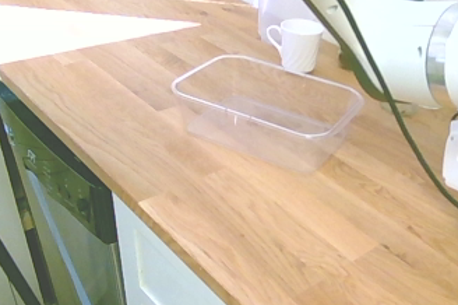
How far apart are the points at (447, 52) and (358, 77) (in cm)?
11.0
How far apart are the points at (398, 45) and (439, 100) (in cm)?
6.2
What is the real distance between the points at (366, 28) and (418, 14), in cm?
4.7
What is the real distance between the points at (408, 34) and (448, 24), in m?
0.040
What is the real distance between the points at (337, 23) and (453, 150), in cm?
24.5
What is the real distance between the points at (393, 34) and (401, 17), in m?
0.018
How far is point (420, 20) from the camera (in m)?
0.479
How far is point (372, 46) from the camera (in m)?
0.506
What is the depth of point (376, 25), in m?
0.502
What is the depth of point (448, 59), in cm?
45.0
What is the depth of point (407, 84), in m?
0.498
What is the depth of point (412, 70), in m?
0.483
